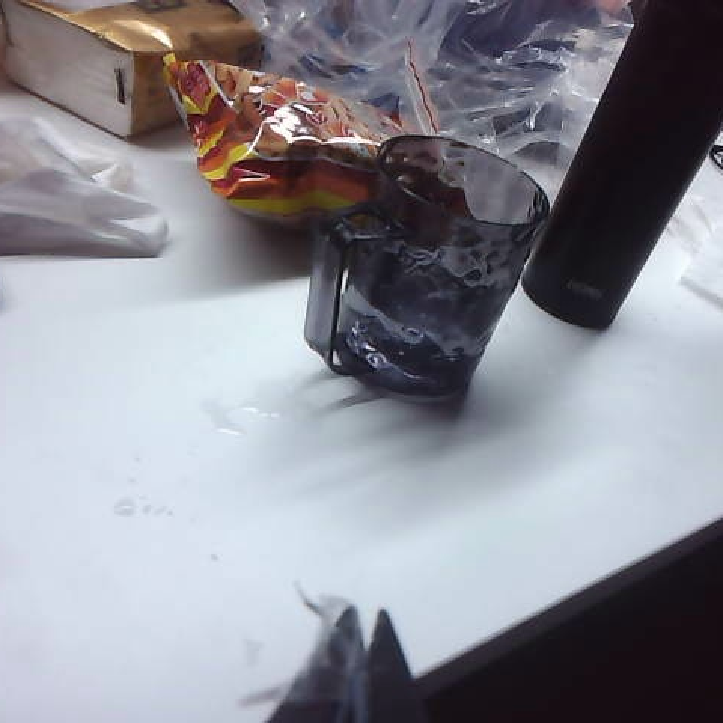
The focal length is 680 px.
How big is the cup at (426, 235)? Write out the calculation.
True size: about 11.9 cm
Edge pixels: (359, 378), (470, 145)
Size in pixels = sqrt((470 - 359)^2 + (378 - 145)^2) = 258 px
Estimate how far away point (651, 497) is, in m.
0.318
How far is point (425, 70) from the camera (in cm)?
52.3
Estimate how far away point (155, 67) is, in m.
0.411
